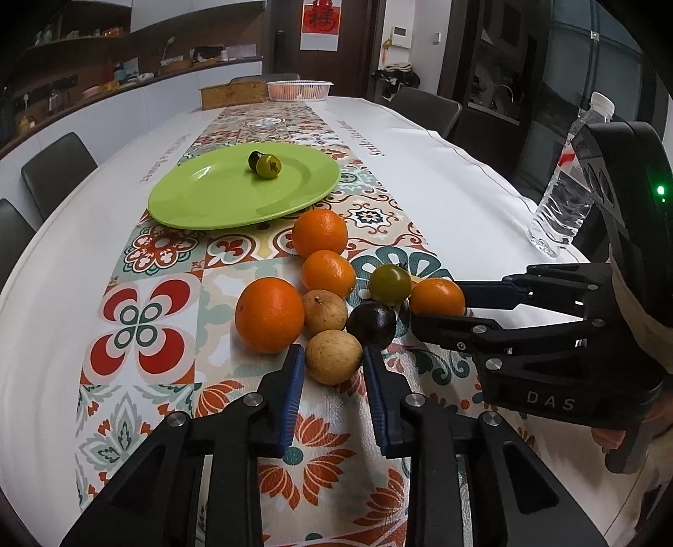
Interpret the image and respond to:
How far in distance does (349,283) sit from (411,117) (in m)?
0.786

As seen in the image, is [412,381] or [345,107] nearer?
[412,381]

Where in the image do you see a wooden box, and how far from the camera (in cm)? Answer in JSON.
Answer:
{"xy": [232, 95], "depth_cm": 73.2}

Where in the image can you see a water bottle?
[564, 202]

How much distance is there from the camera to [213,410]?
0.115 metres

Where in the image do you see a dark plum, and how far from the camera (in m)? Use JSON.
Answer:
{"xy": [372, 326], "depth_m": 0.133}

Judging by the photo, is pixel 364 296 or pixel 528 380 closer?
pixel 528 380

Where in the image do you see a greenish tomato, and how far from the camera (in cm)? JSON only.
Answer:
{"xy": [390, 284], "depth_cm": 15.8}

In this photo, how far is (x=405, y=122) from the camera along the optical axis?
2.078ft

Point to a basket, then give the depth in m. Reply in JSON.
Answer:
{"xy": [300, 89], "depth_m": 0.734}

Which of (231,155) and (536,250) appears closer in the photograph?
(536,250)

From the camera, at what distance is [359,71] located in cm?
176.9

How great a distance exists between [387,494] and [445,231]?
23.2cm

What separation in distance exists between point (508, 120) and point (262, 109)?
2.286 m

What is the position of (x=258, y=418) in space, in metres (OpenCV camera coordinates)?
(-0.024, 0.043, 0.074)

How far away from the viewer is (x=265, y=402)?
7.9 centimetres

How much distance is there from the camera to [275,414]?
2.96 inches

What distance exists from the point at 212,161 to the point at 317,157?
0.477ft

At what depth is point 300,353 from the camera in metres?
0.114

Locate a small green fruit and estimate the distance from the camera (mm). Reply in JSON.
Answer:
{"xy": [268, 166], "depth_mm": 262}

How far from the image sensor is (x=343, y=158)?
1.155 ft

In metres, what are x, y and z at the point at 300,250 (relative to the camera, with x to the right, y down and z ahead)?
(-0.023, -0.024, 0.176)

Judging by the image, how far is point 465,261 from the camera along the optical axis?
21.3cm
